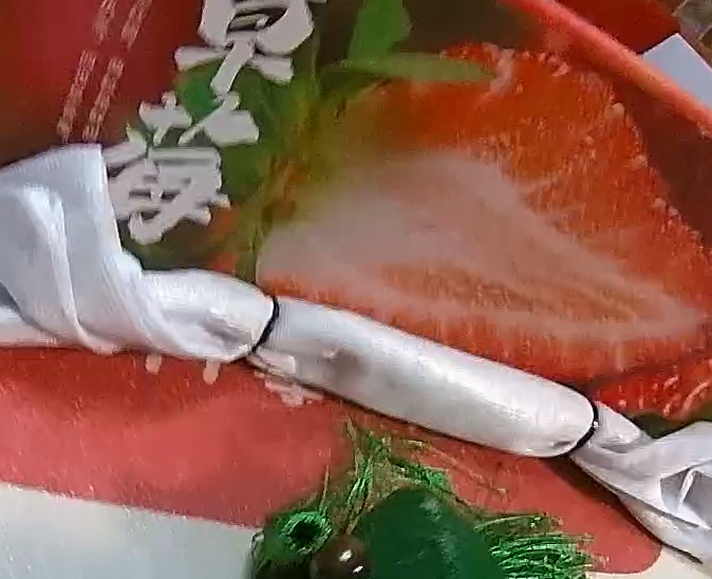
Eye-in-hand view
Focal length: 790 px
**Could you work out the distance between the white roll at pixel (374, 354) and point (691, 114)? Tell me briefly.**
Straight-line distance, the white roll at pixel (374, 354) to point (691, 114): 10.8 centimetres.

**Could you work out the distance between point (315, 199) and point (501, 119)? Tell me briefly.**
Straight-line distance, point (315, 199) to point (501, 119): 5.1 centimetres.

**Could you work out the distance between point (452, 0) and point (444, 254)? Tell me briefly.**
Straight-line distance, point (452, 0) to point (444, 254): 7.3 centimetres.

